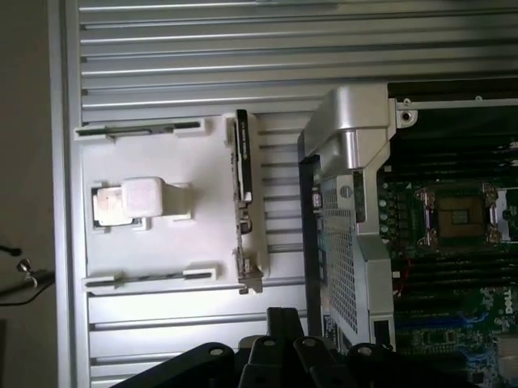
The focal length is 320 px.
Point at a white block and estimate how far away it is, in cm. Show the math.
Location: (142, 201)
Endpoints: (122, 198), (162, 196)
Size in pixels = sqrt((162 - 122)^2 + (198 - 196)^2) = 40 px
True size: about 2.9 cm
Depth = focal length * true size / size in pixels = 320 * 2.9 / 40 = 23.2 cm
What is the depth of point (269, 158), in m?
0.383
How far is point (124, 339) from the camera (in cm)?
36.8
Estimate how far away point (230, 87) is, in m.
0.381
